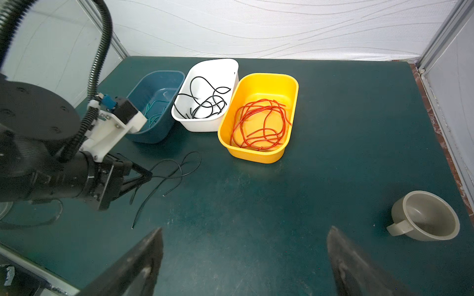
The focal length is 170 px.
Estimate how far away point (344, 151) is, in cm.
38.1
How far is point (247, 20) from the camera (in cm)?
55.9
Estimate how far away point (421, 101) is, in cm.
41.9
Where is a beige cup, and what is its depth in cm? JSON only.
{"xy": [425, 217], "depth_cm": 27.5}
